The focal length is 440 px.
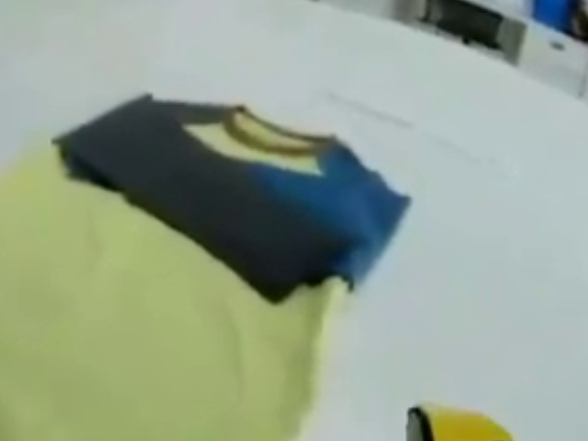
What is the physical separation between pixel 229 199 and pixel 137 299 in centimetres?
13.3

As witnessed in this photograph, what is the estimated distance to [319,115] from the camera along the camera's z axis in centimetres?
56.0

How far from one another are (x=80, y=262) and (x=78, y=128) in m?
0.191

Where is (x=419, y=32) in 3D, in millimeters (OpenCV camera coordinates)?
(347, -458, 1030)

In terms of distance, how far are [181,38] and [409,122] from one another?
0.437 m

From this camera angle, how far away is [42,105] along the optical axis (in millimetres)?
496

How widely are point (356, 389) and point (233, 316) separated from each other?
0.099m

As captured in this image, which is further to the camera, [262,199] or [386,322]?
[262,199]

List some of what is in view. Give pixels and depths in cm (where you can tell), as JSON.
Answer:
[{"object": "table", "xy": [530, 266]}, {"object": "garment", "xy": [239, 193], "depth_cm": 40.2}]

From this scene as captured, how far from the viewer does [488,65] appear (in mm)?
918

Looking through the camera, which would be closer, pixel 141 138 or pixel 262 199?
pixel 262 199

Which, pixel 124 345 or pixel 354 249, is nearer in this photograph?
pixel 124 345

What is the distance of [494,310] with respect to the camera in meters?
0.349

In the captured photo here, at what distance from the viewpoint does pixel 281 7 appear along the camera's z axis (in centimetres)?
101.9

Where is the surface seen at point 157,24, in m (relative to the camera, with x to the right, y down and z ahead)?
(-0.254, -0.404, 0.811)

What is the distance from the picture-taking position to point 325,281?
1.083ft

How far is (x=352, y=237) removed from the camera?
1.208 feet

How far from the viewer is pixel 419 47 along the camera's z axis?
0.911m
